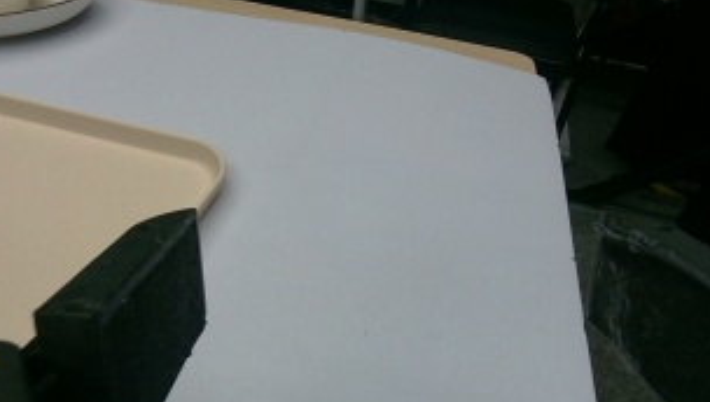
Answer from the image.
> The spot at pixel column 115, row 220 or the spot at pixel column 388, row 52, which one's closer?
The spot at pixel column 115, row 220
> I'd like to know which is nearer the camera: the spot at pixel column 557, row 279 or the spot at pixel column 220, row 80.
The spot at pixel column 557, row 279
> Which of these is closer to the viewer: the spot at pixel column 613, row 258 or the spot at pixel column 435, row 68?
The spot at pixel column 613, row 258
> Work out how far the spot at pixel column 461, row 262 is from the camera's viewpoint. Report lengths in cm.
27.9 cm
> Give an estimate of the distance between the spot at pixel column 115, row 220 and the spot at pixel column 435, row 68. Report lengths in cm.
30.8 cm
